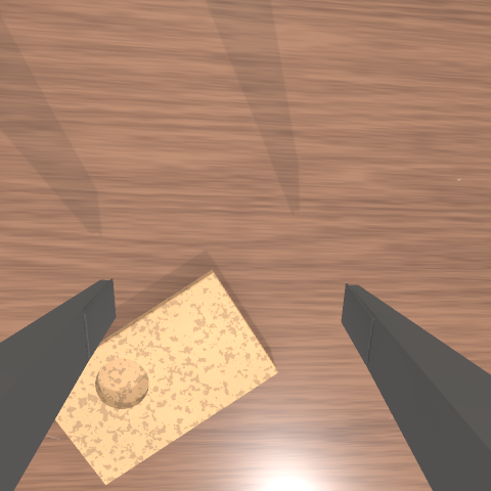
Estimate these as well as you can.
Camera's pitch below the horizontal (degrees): 80
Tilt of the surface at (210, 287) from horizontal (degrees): 0
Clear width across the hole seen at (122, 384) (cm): 2.3
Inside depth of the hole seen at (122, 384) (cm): 0.5
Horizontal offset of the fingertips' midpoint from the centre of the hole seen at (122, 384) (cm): 6.1
